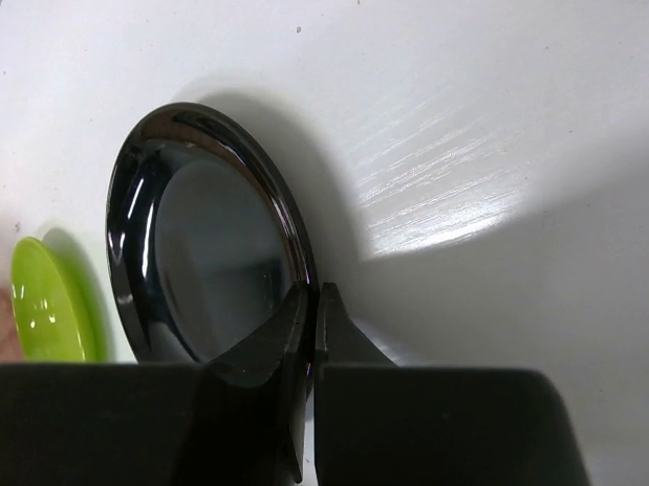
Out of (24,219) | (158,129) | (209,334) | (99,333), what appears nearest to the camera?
(158,129)

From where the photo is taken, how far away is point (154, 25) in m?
0.188

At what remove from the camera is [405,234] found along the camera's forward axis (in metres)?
0.125

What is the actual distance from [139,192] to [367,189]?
12.4 centimetres

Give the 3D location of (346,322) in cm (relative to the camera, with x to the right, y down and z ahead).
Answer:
(0.6, 2.0, 10.3)

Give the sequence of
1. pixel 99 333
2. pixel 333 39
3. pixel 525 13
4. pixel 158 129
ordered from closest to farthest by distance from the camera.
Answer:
pixel 525 13
pixel 333 39
pixel 158 129
pixel 99 333

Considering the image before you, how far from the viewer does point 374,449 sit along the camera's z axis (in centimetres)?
2.9

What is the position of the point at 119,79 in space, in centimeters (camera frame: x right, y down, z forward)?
(-10.8, -8.7, 21.6)

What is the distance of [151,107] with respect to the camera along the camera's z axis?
20.2 cm

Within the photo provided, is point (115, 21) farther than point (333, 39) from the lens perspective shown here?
Yes

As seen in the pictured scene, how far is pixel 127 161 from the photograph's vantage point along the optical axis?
19.0 cm

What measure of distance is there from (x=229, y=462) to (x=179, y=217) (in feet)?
0.547

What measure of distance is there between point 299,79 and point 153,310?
0.473 ft

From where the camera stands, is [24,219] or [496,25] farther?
[24,219]

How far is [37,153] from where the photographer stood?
31.0cm

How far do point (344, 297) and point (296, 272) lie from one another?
2.1cm

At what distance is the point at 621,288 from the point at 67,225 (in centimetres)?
32.5

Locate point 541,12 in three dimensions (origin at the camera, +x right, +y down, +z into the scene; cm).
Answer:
(5.0, -5.4, 9.3)

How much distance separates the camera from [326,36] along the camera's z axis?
0.430 feet

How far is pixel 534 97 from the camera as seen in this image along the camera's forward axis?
0.317ft

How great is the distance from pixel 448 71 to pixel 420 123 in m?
0.015

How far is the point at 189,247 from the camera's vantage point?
0.194 meters

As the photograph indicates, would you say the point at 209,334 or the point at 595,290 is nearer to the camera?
the point at 595,290
